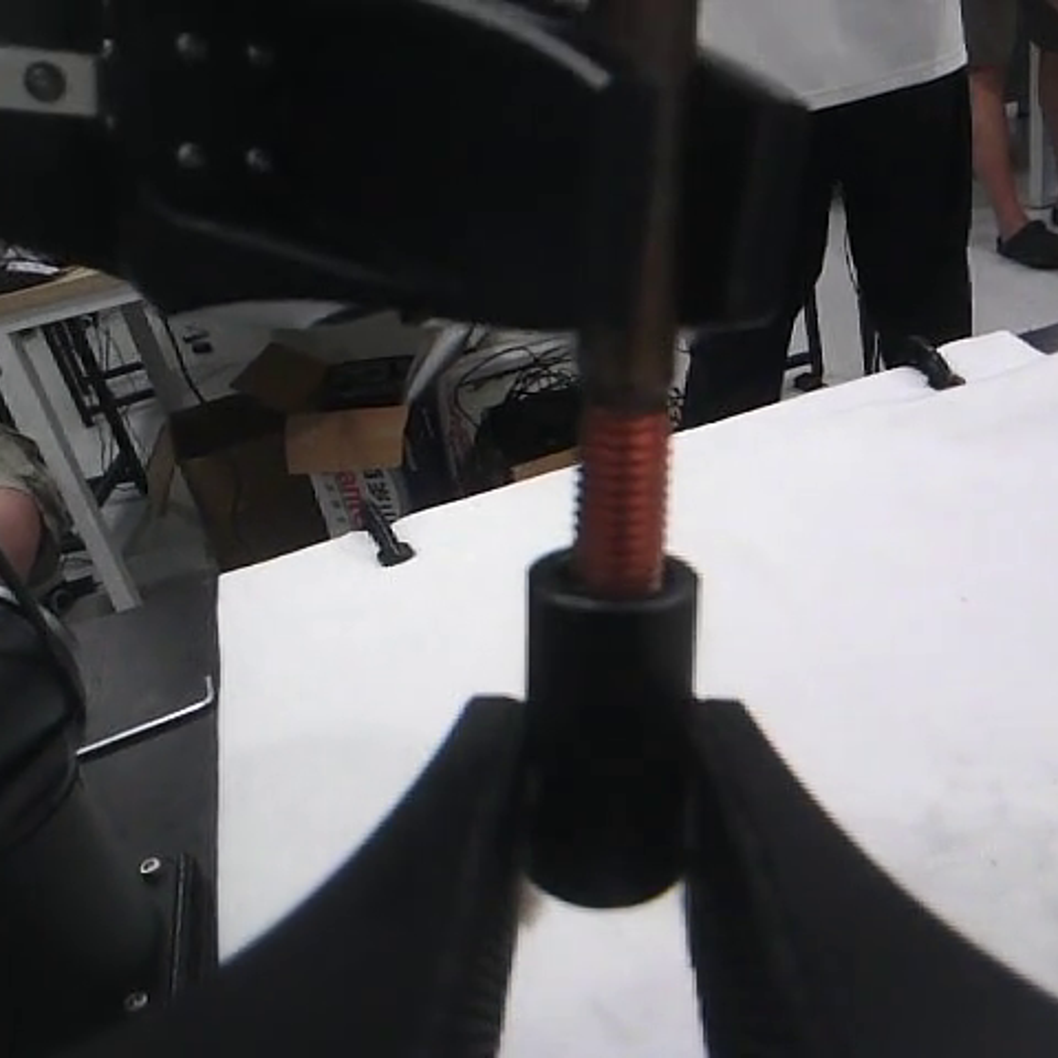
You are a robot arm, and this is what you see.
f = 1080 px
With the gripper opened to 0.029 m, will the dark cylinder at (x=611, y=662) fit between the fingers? yep
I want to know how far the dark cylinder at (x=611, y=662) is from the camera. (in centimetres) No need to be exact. Maybe 10 cm.
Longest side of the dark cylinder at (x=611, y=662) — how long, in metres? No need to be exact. Somewhere around 0.03 m.
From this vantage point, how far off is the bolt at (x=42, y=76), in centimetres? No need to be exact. The bolt at (x=42, y=76) sits about 14 cm away.
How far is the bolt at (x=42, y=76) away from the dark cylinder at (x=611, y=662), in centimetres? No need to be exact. Just about 11 cm.
